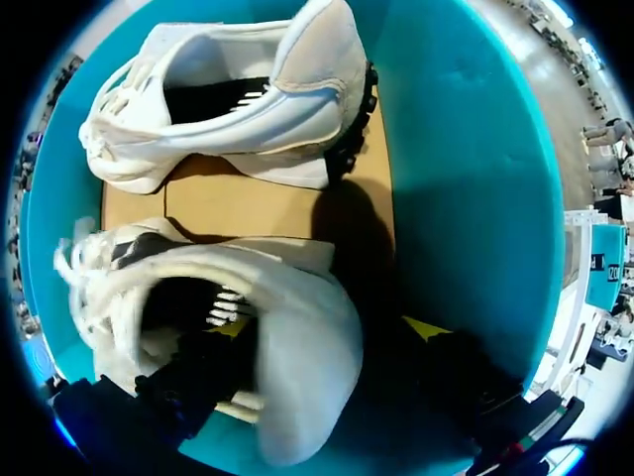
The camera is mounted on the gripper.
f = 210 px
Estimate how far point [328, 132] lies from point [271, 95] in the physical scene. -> Just about 38 millimeters.
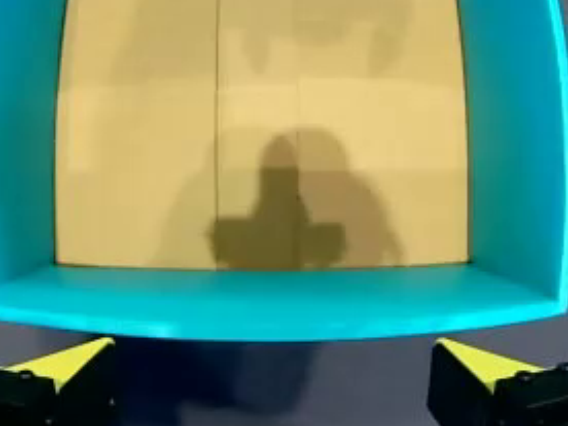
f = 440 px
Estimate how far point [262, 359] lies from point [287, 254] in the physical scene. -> Just about 94 millimeters.
